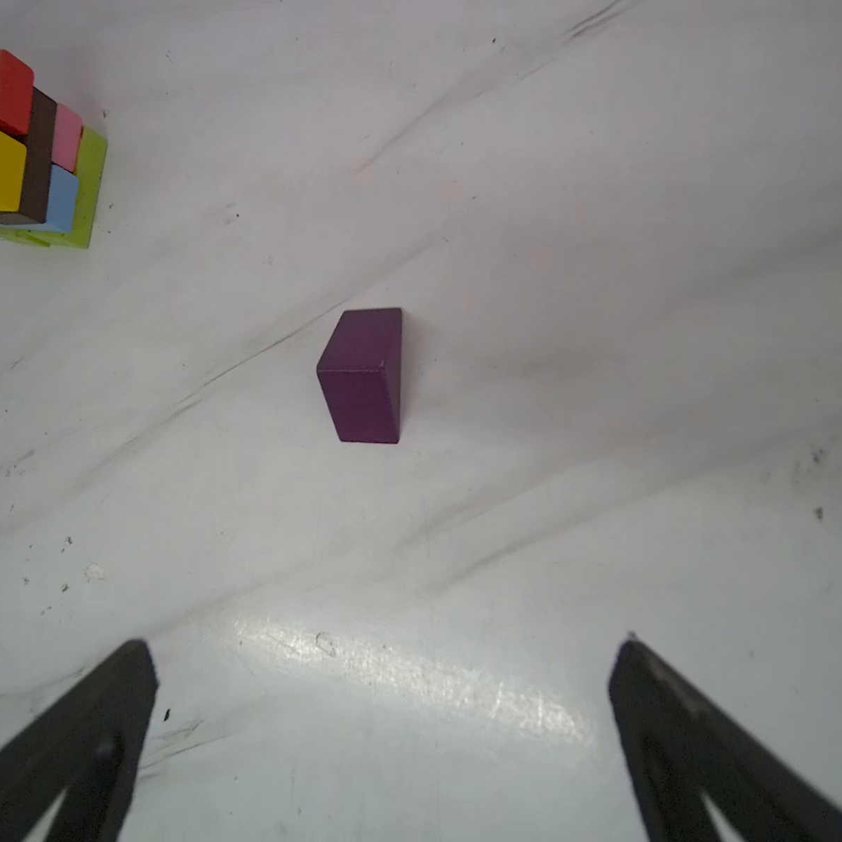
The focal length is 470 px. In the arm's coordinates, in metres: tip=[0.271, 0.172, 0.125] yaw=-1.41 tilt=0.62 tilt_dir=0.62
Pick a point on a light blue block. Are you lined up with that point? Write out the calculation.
Light blue block: pixel (61, 205)
Where the gripper would land if lowered straight down: (454, 545)
Offset right in the image ≈ -0.201 m
Offset up in the image ≈ 0.158 m
Image right, in the arm's axes = (cos(yaw), sin(yaw)) = (cos(-1.41), sin(-1.41)) = (0.160, -0.987)
Image up, in the arm's axes = (-sin(yaw), cos(yaw)) = (0.987, 0.160)
Move = offset right * image right + offset up * image up = -0.201 * (0.160, -0.987) + 0.158 * (0.987, 0.160) = (0.124, 0.224) m
Goal = tip + move = (0.271, 0.172) + (0.124, 0.224) = (0.395, 0.396) m
Length of the move = sqrt(0.124^2 + 0.224^2) = 0.256 m
Lined up (within 0.02 m)? 0.256 >= 0.02, so no
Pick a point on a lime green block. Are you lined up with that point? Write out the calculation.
Lime green block: pixel (94, 144)
Where the gripper would land if lowered straight down: (454, 545)
Offset right in the image ≈ -0.198 m
Offset up in the image ≈ 0.198 m
Image right, in the arm's axes = (cos(yaw), sin(yaw)) = (cos(-1.41), sin(-1.41)) = (0.160, -0.987)
Image up, in the arm's axes = (-sin(yaw), cos(yaw)) = (0.987, 0.160)
Move = offset right * image right + offset up * image up = -0.198 * (0.160, -0.987) + 0.198 * (0.987, 0.160) = (0.164, 0.227) m
Goal = tip + move = (0.271, 0.172) + (0.164, 0.227) = (0.435, 0.399) m
Length of the move = sqrt(0.164^2 + 0.227^2) = 0.280 m
Lined up (within 0.02 m)? 0.280 >= 0.02, so no
